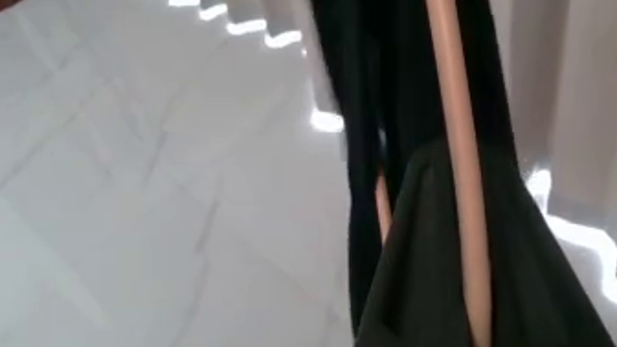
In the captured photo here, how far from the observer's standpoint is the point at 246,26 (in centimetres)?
207.0

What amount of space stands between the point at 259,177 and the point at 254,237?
0.192m

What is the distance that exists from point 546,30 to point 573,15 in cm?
7.7

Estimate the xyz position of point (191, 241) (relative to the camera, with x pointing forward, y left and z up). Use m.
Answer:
(1.537, 0.280, -0.167)

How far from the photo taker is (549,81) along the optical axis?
111.1cm

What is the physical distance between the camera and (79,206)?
1.712 meters

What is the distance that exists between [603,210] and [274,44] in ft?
3.883

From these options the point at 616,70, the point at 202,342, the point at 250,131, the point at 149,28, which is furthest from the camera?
the point at 149,28

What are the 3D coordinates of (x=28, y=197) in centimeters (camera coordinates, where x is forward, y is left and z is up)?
(178.4, 76.2, -6.5)

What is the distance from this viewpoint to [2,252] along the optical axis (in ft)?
5.450

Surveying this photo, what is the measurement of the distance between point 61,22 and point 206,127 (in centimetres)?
95.0

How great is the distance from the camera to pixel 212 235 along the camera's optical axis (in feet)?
5.037

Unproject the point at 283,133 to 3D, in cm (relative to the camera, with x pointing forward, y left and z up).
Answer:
(170.5, 6.3, 11.4)

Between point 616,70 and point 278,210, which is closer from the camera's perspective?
point 616,70

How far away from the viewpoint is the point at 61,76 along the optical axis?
2147 mm

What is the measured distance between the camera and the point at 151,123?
1865 millimetres

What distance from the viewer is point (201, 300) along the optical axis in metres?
1.415

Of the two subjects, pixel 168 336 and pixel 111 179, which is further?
pixel 111 179

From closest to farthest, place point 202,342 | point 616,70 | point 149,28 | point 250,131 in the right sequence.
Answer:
point 616,70 → point 202,342 → point 250,131 → point 149,28

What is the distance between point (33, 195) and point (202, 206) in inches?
20.23

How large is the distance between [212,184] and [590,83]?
39.65 inches

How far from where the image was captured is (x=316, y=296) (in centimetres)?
135.0
